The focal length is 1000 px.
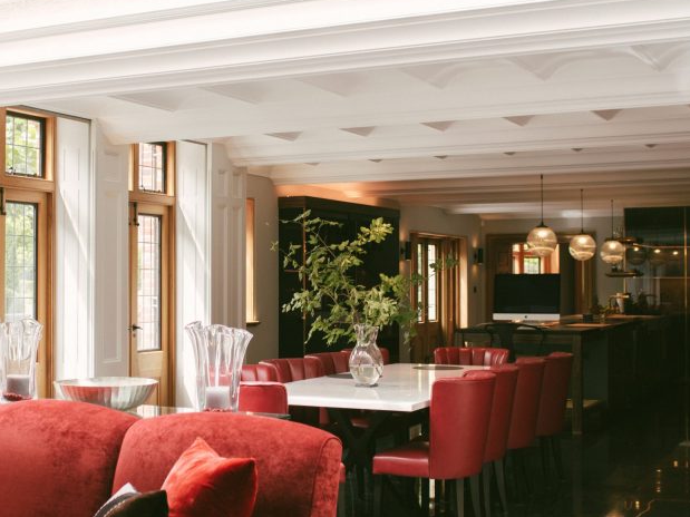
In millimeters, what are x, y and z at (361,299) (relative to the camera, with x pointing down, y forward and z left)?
(259, 6409, -105)

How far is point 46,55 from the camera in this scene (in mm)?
5957

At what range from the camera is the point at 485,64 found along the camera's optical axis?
21.9 feet

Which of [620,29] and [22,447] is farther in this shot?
[620,29]

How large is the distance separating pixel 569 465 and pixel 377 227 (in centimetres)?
291

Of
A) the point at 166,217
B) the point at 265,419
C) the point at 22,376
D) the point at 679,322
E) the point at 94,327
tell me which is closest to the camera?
the point at 265,419

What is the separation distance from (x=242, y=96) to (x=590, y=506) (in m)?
3.71

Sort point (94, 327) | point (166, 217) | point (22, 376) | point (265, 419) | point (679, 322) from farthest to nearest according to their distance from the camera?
point (679, 322), point (166, 217), point (94, 327), point (22, 376), point (265, 419)

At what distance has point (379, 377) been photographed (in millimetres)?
6547

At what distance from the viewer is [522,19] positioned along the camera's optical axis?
191 inches

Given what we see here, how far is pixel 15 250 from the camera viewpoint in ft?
25.1

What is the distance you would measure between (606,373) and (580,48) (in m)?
6.41

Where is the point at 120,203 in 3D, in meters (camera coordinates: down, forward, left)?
(-0.46, 8.34, 1.88)

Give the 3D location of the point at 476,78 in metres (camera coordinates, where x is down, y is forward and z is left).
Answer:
(-1.21, 6.78, -0.88)

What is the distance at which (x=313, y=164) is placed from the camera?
35.0ft

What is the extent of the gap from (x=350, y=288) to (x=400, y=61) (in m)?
1.62

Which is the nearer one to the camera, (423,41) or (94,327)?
(423,41)

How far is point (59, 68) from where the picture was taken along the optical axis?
5.96 meters

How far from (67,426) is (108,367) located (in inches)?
176

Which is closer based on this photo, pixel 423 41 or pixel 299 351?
pixel 423 41

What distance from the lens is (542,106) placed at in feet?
21.8

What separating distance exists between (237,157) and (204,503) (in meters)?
7.03

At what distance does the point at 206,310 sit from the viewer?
9.28 metres
